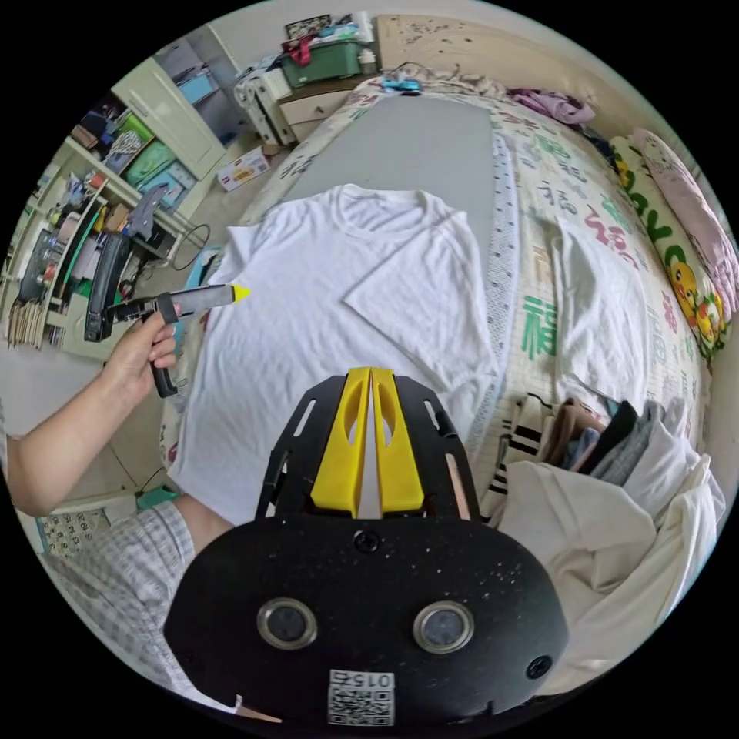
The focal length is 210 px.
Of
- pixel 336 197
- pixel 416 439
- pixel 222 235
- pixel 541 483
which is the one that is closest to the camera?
pixel 416 439

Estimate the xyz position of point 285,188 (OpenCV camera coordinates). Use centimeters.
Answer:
(-20.4, -44.1, 37.6)

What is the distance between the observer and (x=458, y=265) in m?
0.276

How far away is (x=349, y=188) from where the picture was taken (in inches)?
12.33

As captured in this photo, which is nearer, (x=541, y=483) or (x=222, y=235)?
(x=541, y=483)

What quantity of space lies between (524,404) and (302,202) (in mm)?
512

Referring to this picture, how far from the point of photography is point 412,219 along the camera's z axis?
29.5cm

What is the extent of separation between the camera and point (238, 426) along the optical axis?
28.9 cm

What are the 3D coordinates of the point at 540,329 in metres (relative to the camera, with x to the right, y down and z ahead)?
(0.252, -0.067, 0.260)

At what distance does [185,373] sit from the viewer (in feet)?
1.109

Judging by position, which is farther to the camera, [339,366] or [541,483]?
[339,366]

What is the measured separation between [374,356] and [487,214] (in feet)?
1.066

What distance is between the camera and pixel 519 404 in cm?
25.4

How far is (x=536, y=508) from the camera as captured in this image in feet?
0.542

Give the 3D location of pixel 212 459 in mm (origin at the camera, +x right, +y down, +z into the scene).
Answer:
(-265, 142, 289)

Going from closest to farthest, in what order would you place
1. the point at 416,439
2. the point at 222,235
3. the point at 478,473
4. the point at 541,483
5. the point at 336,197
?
the point at 416,439, the point at 541,483, the point at 478,473, the point at 336,197, the point at 222,235

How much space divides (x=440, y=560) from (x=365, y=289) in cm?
29.6

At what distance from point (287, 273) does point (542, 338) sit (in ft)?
1.333

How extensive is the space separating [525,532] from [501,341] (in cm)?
24.3

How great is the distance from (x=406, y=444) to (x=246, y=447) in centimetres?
30.2

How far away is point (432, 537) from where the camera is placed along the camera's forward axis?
45 millimetres

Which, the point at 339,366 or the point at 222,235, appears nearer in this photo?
the point at 339,366

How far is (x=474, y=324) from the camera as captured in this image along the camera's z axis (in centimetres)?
26.5
